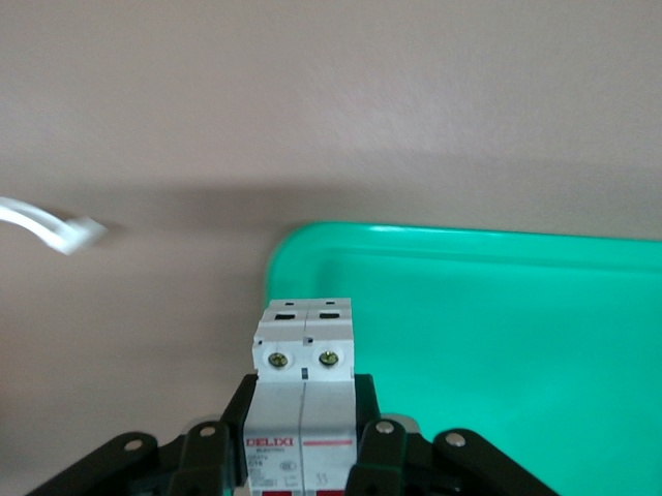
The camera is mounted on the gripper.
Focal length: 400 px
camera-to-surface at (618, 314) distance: 26cm
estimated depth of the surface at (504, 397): 28cm
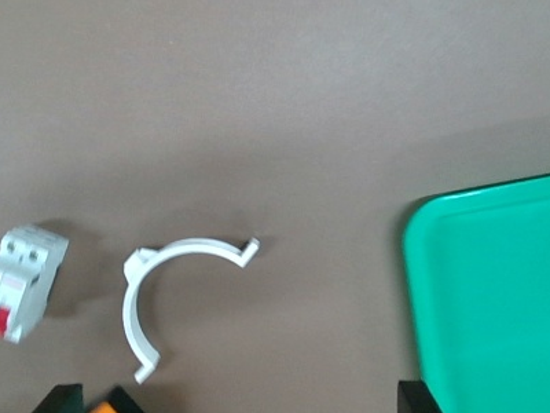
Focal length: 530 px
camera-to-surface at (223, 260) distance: 44cm
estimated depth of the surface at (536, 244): 43cm
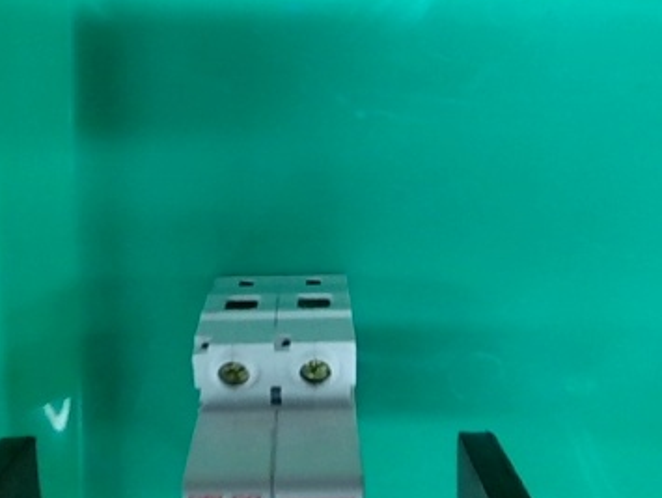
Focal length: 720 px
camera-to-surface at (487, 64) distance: 18cm
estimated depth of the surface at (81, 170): 19cm
